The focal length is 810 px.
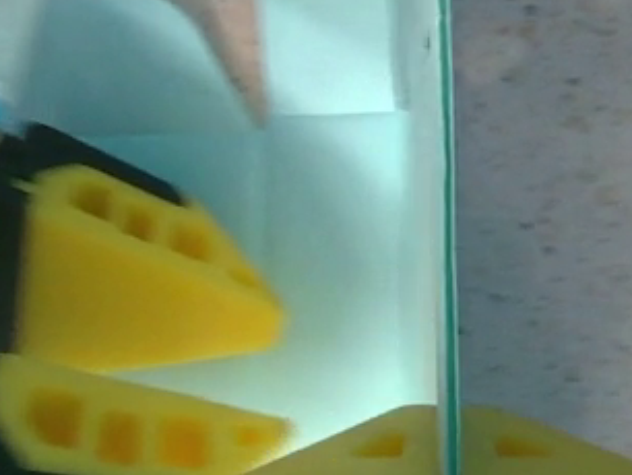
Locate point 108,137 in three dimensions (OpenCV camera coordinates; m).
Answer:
(-0.055, -0.027, 0.227)

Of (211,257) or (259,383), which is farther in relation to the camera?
(259,383)

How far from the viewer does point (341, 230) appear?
0.214m

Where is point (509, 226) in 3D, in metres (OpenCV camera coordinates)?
(0.050, -0.003, 0.207)

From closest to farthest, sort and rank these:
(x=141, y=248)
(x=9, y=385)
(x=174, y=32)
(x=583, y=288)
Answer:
(x=9, y=385) < (x=141, y=248) < (x=583, y=288) < (x=174, y=32)

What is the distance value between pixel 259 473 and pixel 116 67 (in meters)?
0.172

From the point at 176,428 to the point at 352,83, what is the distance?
10.1cm

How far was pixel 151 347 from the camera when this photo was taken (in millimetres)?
196

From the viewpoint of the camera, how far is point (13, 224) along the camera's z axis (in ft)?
0.539

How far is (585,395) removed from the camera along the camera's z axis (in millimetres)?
203

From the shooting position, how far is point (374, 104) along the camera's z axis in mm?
213

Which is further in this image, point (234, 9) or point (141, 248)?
point (234, 9)

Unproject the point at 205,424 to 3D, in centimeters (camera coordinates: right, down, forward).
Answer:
(-2.0, 3.4, 16.0)

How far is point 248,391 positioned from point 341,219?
5.0 cm

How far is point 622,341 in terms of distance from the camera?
0.201m

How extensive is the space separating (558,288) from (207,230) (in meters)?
0.089

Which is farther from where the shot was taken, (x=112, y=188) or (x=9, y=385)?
(x=112, y=188)

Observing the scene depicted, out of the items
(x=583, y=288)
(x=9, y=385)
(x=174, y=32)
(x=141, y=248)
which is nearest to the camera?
(x=9, y=385)

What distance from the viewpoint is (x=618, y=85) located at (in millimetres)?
203

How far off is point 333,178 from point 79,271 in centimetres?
6.8

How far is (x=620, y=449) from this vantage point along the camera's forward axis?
0.660 feet

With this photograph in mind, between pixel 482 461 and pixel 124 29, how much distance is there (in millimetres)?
183

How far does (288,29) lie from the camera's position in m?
0.219
